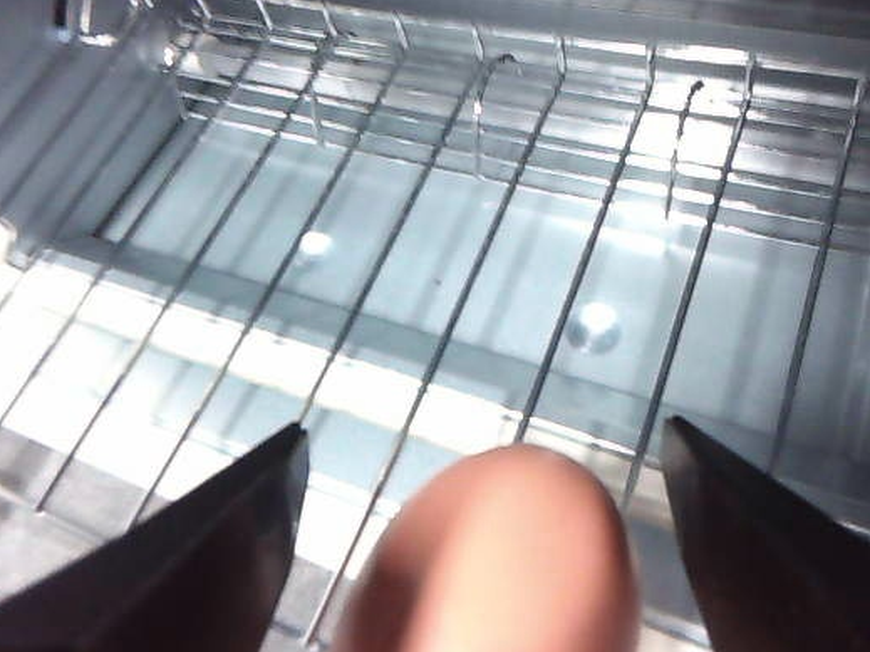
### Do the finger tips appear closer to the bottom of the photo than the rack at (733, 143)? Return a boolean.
True

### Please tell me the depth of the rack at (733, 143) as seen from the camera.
~9.3 inches

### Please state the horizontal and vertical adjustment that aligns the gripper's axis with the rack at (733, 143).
Right: 3.0 inches, up: 0.8 inches

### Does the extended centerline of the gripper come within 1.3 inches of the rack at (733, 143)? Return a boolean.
False

